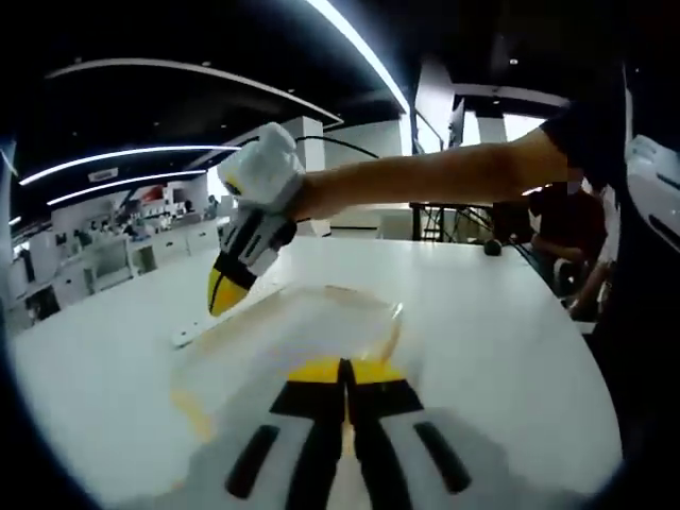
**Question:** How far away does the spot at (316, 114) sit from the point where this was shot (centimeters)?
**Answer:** ~413.6 cm

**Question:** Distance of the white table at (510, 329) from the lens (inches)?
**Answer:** ~9.7 in

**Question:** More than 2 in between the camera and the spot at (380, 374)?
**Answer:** yes

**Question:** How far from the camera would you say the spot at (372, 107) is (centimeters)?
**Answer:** ~410.1 cm

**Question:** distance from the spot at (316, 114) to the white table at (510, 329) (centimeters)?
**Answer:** ~506.1 cm

